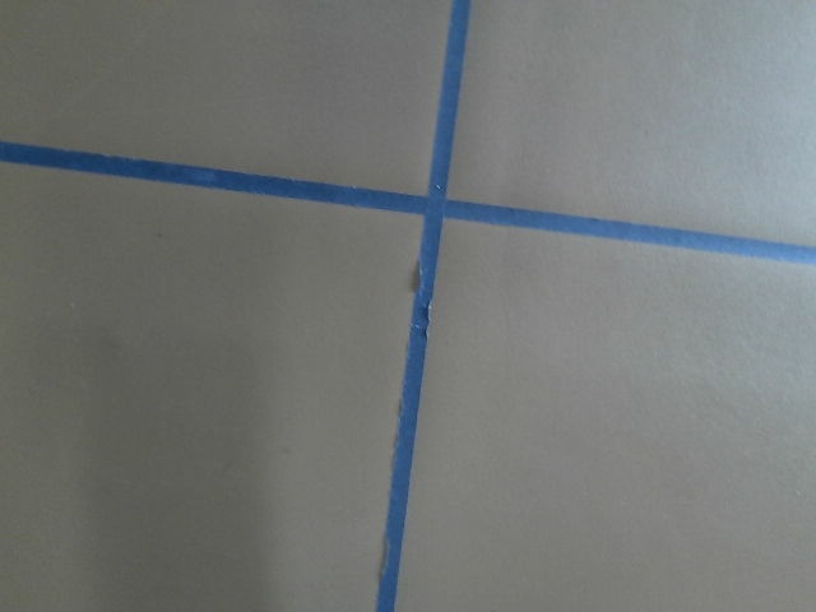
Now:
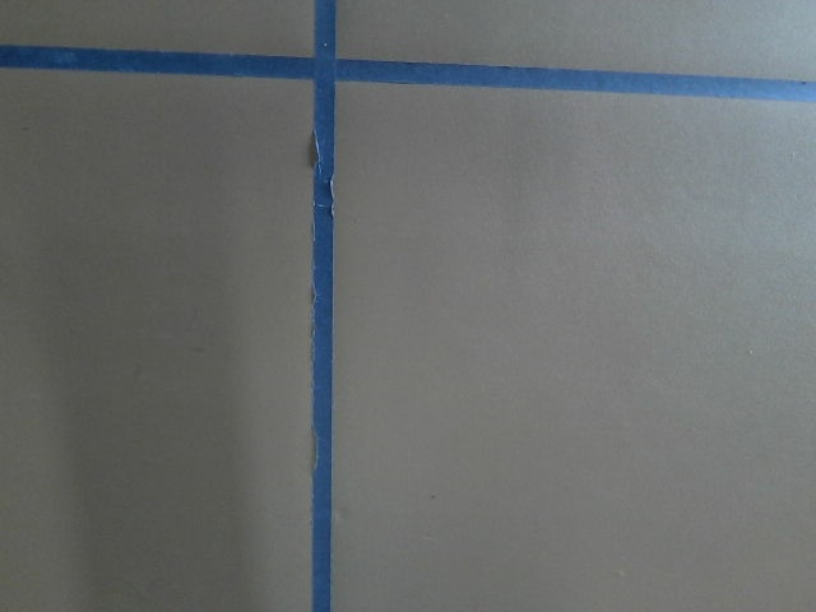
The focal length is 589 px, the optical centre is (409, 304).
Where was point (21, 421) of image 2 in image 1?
[109, 506]
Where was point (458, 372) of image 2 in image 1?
[528, 492]
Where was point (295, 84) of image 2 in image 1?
[407, 218]
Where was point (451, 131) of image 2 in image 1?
[542, 271]
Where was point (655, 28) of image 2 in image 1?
[727, 196]
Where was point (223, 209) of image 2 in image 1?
[329, 323]
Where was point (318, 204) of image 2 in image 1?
[415, 325]
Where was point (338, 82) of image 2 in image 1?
[445, 219]
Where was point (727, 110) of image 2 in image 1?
[786, 272]
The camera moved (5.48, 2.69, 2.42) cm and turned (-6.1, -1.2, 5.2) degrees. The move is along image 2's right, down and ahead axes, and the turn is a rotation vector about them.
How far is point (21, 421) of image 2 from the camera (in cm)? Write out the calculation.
In image 1: (109, 506)
Lens distortion: small
With the camera's turn undone = (109, 506) rotated by (6.1, 1.2, -5.2) degrees = (149, 461)
Disparity in x = 149 - 21 = 128 px
Pixels from centre = 149 - 409 = -260 px
Depth = (focal length × move right - pixels from centre × move ahead) / disparity = (589 × 5.48 - (-260) × 2.42) / 128 = (3227.72 - (-629.2)) / 128 = 3856.92 / 128 = 30.1 cm
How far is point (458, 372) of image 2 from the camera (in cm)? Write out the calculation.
In image 1: (528, 492)
Lens distortion: small
With the camera's turn undone = (528, 492) rotated by (6.1, 1.2, -5.2) degrees = (551, 414)
Disparity in x = 551 - 458 = 93 px
Pixels from centre = 551 - 409 = 142 px
Depth = (focal length × move right - pixels from centre × move ahead) / disparity = (589 × 5.48 - 142 × 2.42) / 93 = (3227.72 - 343.64) / 93 = 2884.08 / 93 = 31.0 cm
